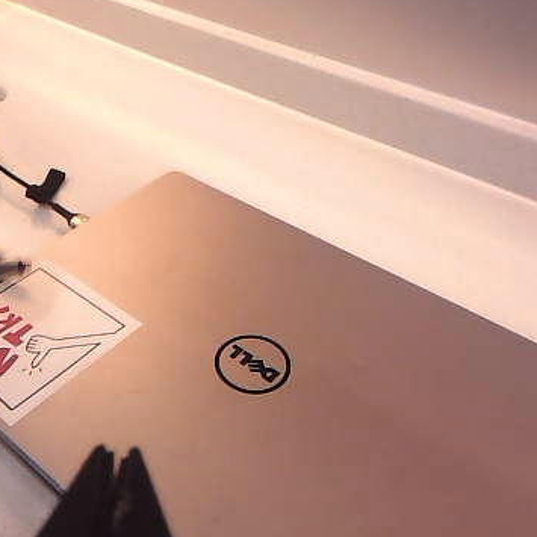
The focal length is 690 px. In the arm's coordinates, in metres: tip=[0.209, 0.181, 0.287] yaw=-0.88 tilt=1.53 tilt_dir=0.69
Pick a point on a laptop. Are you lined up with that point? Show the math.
Laptop: pixel (329, 419)
Spot straight below the gripper: below the image
Error right in the image ≈ 0.080 m
Error up in the image ≈ 0.165 m
Image right, in the arm's axes = (cos(yaw), sin(yaw)) = (cos(-0.88), sin(-0.88)) = (0.637, -0.771)
Image up, in the arm's axes = (-sin(yaw), cos(yaw)) = (0.771, 0.637)
Move = error right * image right + error up * image up = 0.080 * (0.637, -0.771) + 0.165 * (0.771, 0.637) = (0.178, 0.043) m
New position = tip + move = (0.209, 0.181) + (0.178, 0.043) = (0.387, 0.224) m
Length of the move = sqrt(0.178^2 + 0.043^2) = 0.183 m
Lined up (within 0.02 m)? 0.183 >= 0.02, so no
